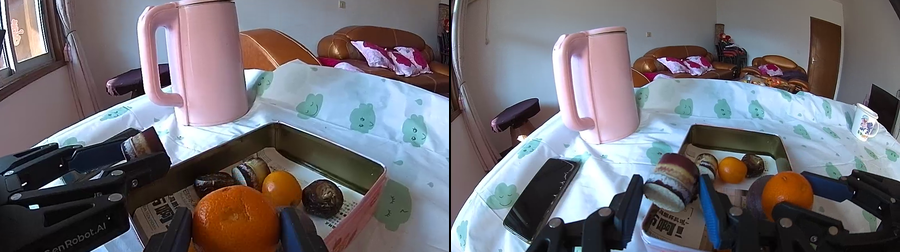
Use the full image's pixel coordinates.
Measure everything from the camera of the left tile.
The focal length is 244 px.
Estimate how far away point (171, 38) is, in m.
0.345
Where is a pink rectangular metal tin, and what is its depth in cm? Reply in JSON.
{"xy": [369, 210], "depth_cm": 18.2}
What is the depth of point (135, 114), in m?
0.434
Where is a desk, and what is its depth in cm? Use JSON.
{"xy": [429, 155], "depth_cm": 26.5}
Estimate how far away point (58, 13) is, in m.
1.349
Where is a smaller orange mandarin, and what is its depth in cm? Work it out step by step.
Location: (281, 187)
Edge pixels: (261, 188), (300, 188)
Size in the image = 300 - 261 = 39 px
Actual size ≈ 3.5 cm
Distance from the camera = focal length × actual size / size in the image = 244 × 3.5 / 39 = 21.9 cm
